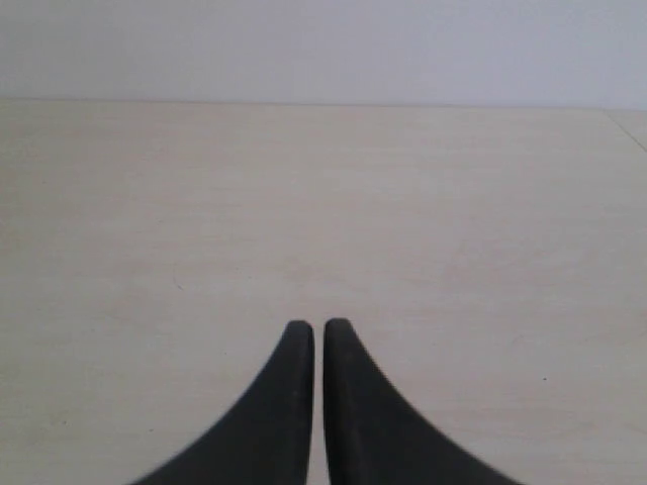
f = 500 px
(1) Tell me which of the surface at <482, 92> and the surface at <616, 328> is more distant from the lens. Reply in plain English.
Solution: The surface at <482, 92>.
(2) Work out how far the surface at <424, 214> is from the camera's viewpoint. (in m) Reply in plain English.
Solution: About 0.454 m from the camera.
(3) What distance separates the surface at <616, 328> from the surface at <482, 92> (m)? Reply in plain English.
Solution: The distance is about 0.391 m.
(4) Checking: how far is the surface at <362, 229> from my camera right now (m)? Reply in plain English.
Solution: It's about 0.434 m away.
